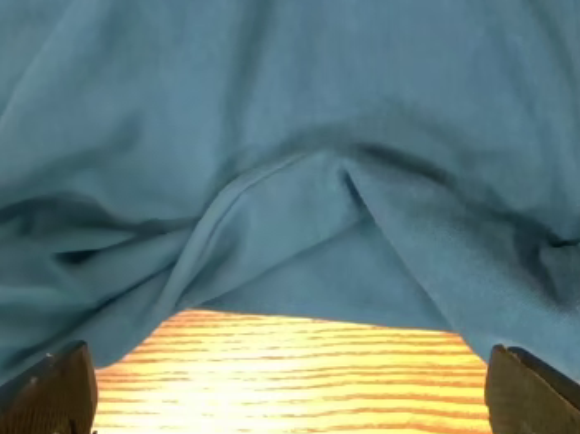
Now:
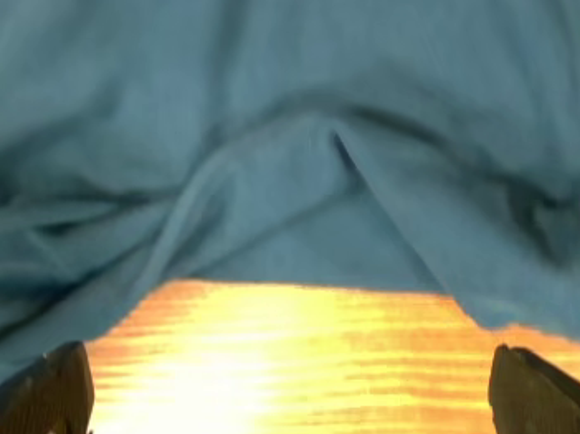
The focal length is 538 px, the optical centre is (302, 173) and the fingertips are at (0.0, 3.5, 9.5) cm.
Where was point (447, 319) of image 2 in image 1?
[454, 356]
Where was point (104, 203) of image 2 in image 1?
[122, 233]
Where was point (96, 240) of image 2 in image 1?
[114, 268]
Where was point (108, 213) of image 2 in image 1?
[125, 243]
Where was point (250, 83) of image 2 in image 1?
[264, 121]
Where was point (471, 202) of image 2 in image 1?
[478, 240]
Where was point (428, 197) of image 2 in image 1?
[435, 234]
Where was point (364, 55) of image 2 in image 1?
[373, 97]
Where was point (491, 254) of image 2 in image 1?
[496, 292]
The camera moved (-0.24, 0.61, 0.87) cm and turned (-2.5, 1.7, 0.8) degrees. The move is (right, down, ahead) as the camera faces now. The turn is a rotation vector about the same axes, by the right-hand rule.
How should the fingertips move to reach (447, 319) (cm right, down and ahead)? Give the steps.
Match in image 1: (454, 356)
Lens distortion: small, but the parallax is too slight for a reliable depth
Depth by eye ≈ 27.7 cm
Right of the camera = (x - centre x) × depth / focal length = (447 - 302) × 27.7 / 538 = 7.5 cm
Down from the camera = (y - centre y) × depth / focal length = (319 - 173) × 27.7 / 538 = 7.5 cm
Offset = (right, down, depth) - fingertips = (7.5, 7.5, 27.7) - (0.0, 3.5, 9.5) = (7.5, 4.0, 18.2) cm
Between the fingers? no
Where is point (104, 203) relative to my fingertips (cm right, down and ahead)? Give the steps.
Match in image 1: (122, 233)
Lens distortion: small
Without the rotation = (122, 233) rotated by (2.5, -1.7, -0.8) degrees = (106, 212)
Shift in y = 212 - 203 = 9 px, too small to triangulate
Depth by eye ≈ 31.7 cm
Right of the camera = (x - centre x) × depth / focal length = (104 - 302) × 31.7 / 538 = -11.7 cm
Down from the camera = (y - centre y) × depth / focal length = (203 - 173) × 31.7 / 538 = 1.8 cm
Offset = (right, down, depth) - fingertips = (-11.7, 1.8, 31.7) - (0.0, 3.5, 9.5) = (-11.7, -1.7, 22.2) cm
Between the fingers? no
